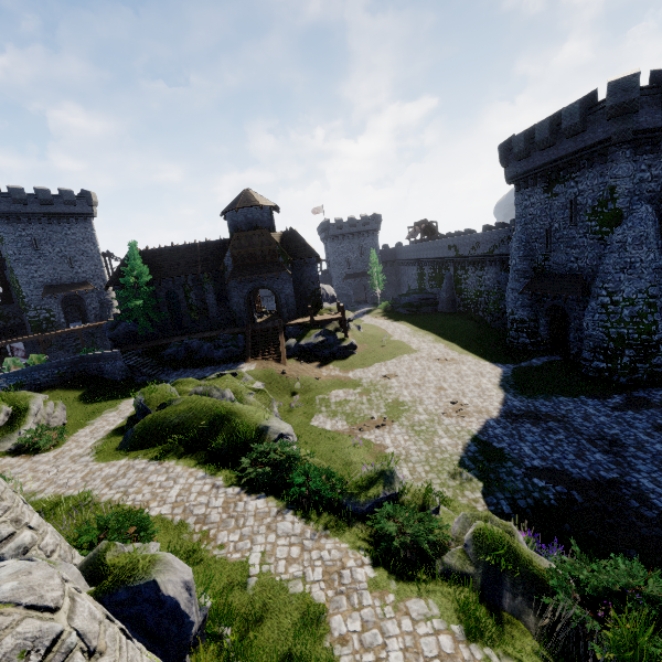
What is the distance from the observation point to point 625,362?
2173 cm

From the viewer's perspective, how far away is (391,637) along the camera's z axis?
6798mm

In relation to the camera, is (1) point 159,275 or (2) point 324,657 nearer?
(2) point 324,657

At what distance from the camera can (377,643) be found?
6710mm

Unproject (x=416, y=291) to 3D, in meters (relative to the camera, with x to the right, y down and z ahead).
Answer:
(13.32, -6.12, 55.59)

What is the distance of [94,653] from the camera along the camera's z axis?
3018 millimetres

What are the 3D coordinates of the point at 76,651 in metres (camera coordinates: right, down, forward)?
(-2.11, 2.66, 2.87)

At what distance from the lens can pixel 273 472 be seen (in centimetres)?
1183

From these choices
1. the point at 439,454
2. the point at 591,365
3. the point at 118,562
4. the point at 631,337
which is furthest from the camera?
the point at 591,365

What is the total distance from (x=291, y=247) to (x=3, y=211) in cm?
3380

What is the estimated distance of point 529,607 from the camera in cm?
753

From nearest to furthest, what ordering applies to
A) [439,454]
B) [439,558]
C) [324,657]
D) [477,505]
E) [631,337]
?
[324,657] < [439,558] < [477,505] < [439,454] < [631,337]

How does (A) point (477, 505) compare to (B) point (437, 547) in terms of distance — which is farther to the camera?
(A) point (477, 505)

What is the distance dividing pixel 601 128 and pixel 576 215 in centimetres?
521

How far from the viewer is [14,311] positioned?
42532 millimetres

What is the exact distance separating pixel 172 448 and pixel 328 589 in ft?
28.7

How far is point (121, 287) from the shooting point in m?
35.3

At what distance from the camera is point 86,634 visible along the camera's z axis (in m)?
2.99

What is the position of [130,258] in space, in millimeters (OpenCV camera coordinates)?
(-18873, -6795, 32816)

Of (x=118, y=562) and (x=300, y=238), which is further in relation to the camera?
(x=300, y=238)

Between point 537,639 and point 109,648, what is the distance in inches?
318

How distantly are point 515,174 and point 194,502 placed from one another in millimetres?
31507

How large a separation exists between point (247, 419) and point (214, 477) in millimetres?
2949
